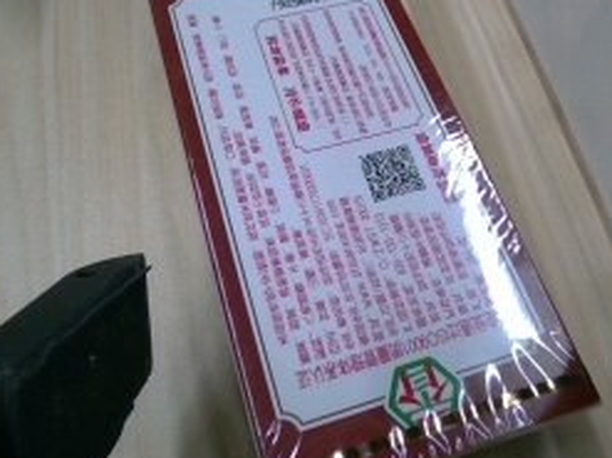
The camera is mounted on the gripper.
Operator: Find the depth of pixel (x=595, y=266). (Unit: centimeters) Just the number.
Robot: 12.6
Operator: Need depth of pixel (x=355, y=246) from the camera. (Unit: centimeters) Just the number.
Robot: 10.1
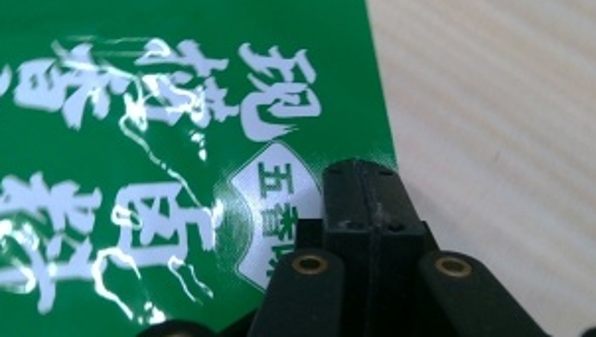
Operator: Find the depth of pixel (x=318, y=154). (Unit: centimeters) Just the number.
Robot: 9.4
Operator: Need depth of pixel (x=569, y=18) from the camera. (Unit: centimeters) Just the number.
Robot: 13.3
